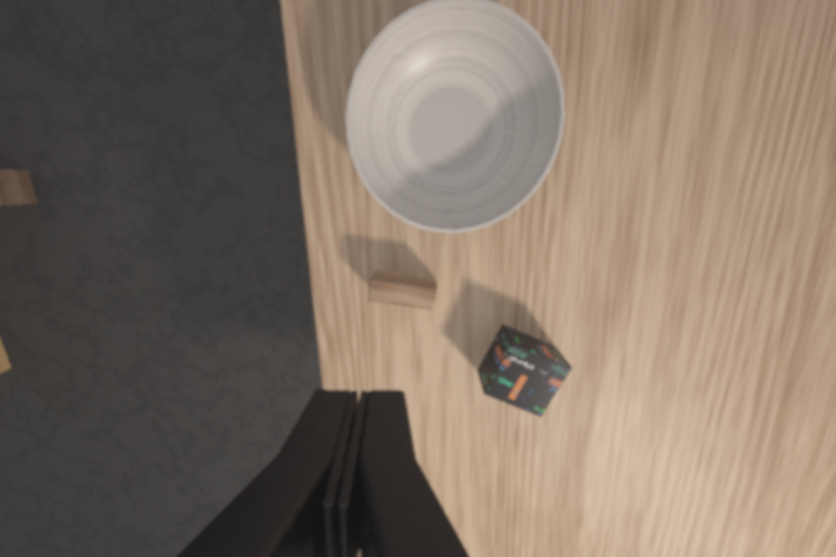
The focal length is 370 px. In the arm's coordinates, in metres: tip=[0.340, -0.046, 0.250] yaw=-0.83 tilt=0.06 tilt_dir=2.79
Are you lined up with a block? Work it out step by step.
Block: at (403, 289)
Where the gripper would land: (407, 236)
Offset right in the image ≈ -0.001 m
Offset up in the image ≈ -0.048 m
Image right, in the arm's axes = (cos(yaw), sin(yaw)) = (cos(-0.83), sin(-0.83)) = (0.675, -0.738)
Image up, in the arm's axes = (-sin(yaw), cos(yaw)) = (0.738, 0.675)
Move = offset right × image right + offset up × image up = -0.001 × (0.675, -0.738) + (-0.048) × (0.738, 0.675) = (-0.036, -0.032) m
Goal = tip + move = (0.340, -0.046) + (-0.036, -0.032) = (0.304, -0.078) m
Distance to move = √((-0.036)² + (-0.032)²) = 0.048 m
Lined up (within 0.02 m)? 0.048 ≥ 0.02, so no
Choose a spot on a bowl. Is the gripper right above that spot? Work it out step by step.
Bowl: at (455, 113)
Where the gripper would land: (407, 236)
Offset right in the image ≈ 0.045 m
Offset up in the image ≈ 0.122 m
Image right, in the arm's axes = (cos(yaw), sin(yaw)) = (cos(-0.83), sin(-0.83)) = (0.675, -0.738)
Image up, in the arm's axes = (-sin(yaw), cos(yaw)) = (0.738, 0.675)
Move = offset right × image right + offset up × image up = 0.045 × (0.675, -0.738) + 0.122 × (0.738, 0.675) = (0.120, 0.049) m
Goal = tip + move = (0.340, -0.046) + (0.120, 0.049) = (0.460, 0.003) m
Distance to move = √(0.120² + 0.049²) = 0.130 m
Lined up (within 0.02 m)? 0.130 ≥ 0.02, so no
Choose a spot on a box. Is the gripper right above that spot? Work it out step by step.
Box: at (523, 371)
Where the gripper would land: (407, 236)
Offset right in the image ≈ 0.124 m
Offset up in the image ≈ -0.128 m
Image right, in the arm's axes = (cos(yaw), sin(yaw)) = (cos(-0.83), sin(-0.83)) = (0.675, -0.738)
Image up, in the arm's axes = (-sin(yaw), cos(yaw)) = (0.738, 0.675)
Move = offset right × image right + offset up × image up = 0.124 × (0.675, -0.738) + (-0.128) × (0.738, 0.675) = (-0.011, -0.178) m
Goal = tip + move = (0.340, -0.046) + (-0.011, -0.178) = (0.329, -0.224) m
Distance to move = √((-0.011)² + (-0.178)²) = 0.178 m
Lined up (within 0.02 m)? 0.178 ≥ 0.02, so no
